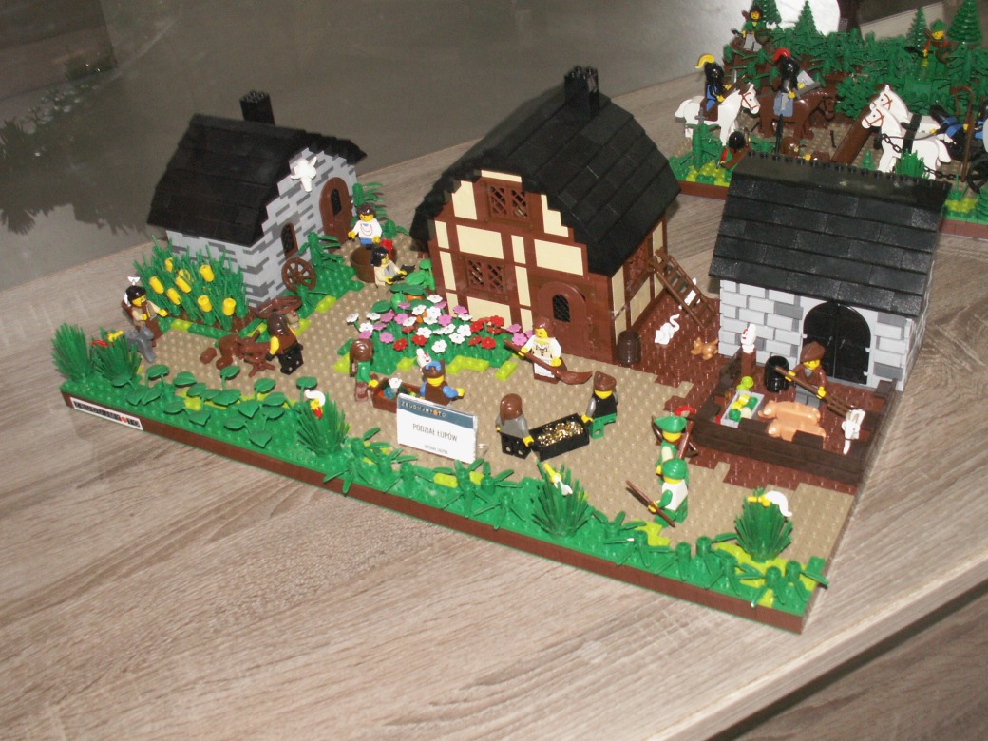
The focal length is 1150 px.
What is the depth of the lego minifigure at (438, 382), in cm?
69.8
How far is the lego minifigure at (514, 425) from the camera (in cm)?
66.6
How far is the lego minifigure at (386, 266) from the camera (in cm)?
83.6
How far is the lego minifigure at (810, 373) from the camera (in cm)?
68.3
